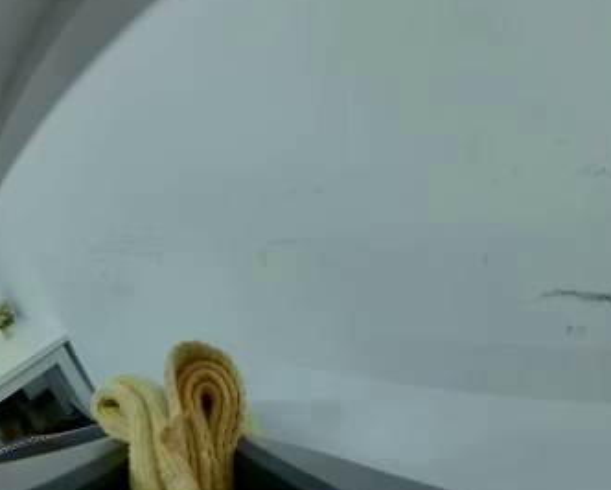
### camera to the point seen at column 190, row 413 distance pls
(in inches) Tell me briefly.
Roughly 2.9 in.

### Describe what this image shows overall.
A pale, scuffed wall or similar smooth surface fills most of the view, with several dark marks on its right side. Near the bottom left are two rolled or folded pieces of yellowish, textured material. A white piece of furniture with a dark opening is partly visible at the left edge.

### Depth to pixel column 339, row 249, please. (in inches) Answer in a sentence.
Pixel column 339, row 249 sits about 11.2 in away.

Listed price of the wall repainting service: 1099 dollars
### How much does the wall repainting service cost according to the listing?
The wall repainting service is listed at 1099 dollars.

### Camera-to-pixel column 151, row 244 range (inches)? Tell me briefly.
14.7 in.

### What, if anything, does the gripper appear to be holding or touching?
Nothing clearly visible, unless the yellowish textured rolls are covering its fingers

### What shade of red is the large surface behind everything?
The large surface isn't red; it is a pale bluish grey or white.

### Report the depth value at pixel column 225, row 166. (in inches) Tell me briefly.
11.7 in or so.

